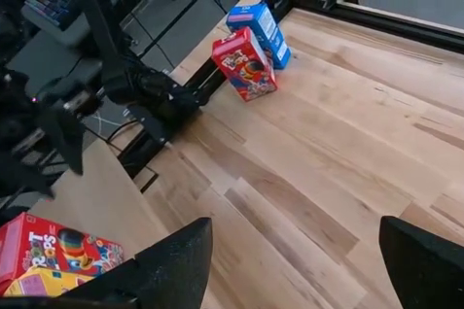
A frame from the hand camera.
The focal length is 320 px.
Compute the real length of the red carton near (238, 56). A rough figure will do. Tell me briefly.
Looks like 13 centimetres.
Does the red carton near (238, 56) surpass 12 centimetres in width?
No.
What distance separates the blue box near (251, 16) from the red carton near (238, 56)? A rough figure will do. Tell me briefly.
My estimate is 7 centimetres.
